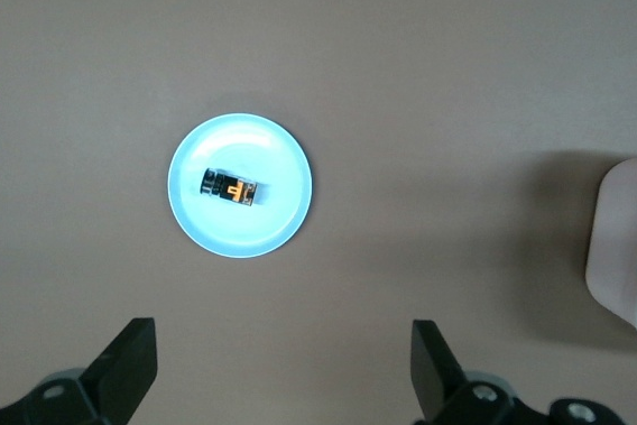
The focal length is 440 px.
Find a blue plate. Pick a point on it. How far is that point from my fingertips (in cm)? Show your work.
Where the fingertips would meet: at (283, 344), depth ≈ 16.4 cm
Blue plate: at (243, 146), depth ≈ 56.5 cm
Ahead = object depth - fingertip depth = 56.5 - 16.4 = 40.1 cm
Right of the fingertips ≈ -7.7 cm
Down from the fingertips ≈ -10.6 cm
Distance = √(ahead² + right² + down²) = √(40.1² + (-7.7)² + (-10.6)²) = 42.2 cm
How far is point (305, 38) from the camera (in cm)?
56.2
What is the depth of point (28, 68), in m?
0.575
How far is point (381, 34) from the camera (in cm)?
55.8
